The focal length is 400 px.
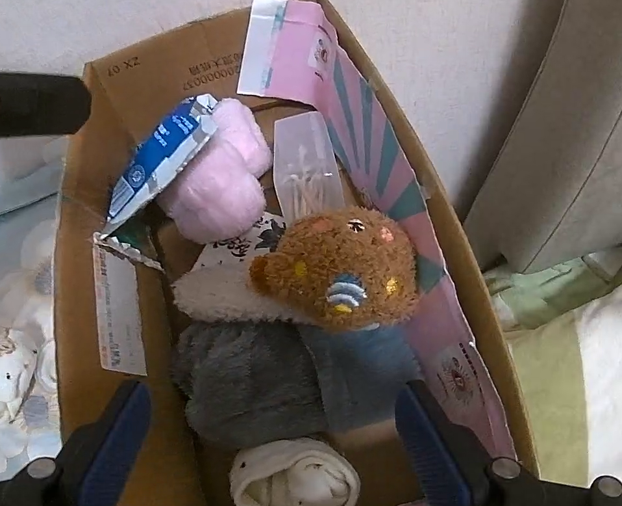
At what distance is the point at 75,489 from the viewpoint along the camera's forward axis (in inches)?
2.32

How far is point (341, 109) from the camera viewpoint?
0.226 metres

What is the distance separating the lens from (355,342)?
0.175 metres

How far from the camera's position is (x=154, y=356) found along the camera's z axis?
0.180 m

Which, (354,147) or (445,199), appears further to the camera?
(354,147)

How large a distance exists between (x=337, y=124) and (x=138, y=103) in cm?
14.0

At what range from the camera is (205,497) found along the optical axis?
16.8 centimetres

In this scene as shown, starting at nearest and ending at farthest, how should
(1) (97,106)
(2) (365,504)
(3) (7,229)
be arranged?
(2) (365,504) → (1) (97,106) → (3) (7,229)

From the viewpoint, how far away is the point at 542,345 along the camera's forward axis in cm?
32.1

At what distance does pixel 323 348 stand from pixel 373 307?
0.107 ft

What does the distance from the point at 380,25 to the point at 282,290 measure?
0.734 ft

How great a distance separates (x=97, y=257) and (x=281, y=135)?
122 millimetres

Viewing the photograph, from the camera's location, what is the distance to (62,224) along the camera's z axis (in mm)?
153

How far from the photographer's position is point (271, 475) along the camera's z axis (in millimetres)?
149

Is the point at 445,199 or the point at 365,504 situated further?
the point at 365,504

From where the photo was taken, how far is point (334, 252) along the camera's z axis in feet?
0.519

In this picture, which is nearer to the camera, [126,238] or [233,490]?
[233,490]

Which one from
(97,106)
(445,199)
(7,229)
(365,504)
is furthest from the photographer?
(7,229)

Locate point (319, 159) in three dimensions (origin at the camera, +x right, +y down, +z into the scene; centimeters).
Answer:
(0.5, -4.8, 20.0)

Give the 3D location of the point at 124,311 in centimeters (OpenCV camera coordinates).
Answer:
(-8.9, 2.7, 17.3)

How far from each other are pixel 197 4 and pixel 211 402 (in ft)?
0.777

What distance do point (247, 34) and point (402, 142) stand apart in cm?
14.6

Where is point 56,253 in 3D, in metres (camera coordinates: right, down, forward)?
(-0.109, -0.001, 0.145)
